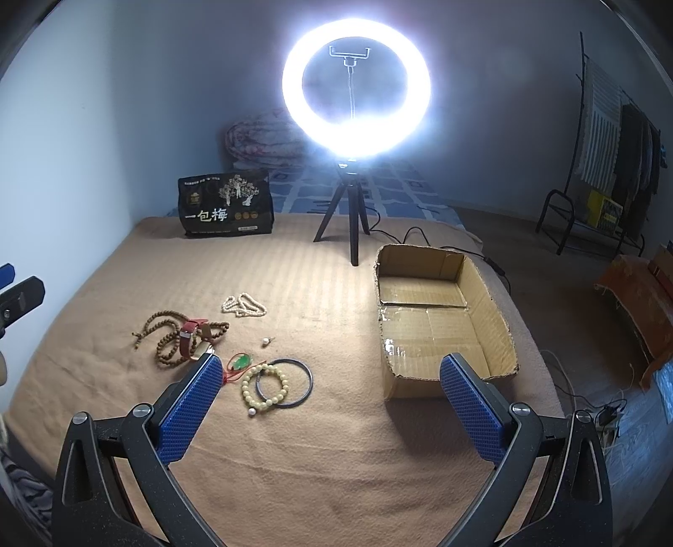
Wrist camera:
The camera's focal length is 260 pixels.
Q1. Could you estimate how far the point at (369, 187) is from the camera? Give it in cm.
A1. 95.1 cm.

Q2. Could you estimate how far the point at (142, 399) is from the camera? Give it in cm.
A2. 25.3 cm.

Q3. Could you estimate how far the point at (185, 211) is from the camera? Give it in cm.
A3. 54.7 cm.

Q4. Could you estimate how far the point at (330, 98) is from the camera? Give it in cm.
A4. 38.2 cm.

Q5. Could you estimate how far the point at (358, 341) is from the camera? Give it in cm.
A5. 35.6 cm.

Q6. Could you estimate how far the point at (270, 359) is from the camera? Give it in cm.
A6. 32.8 cm.

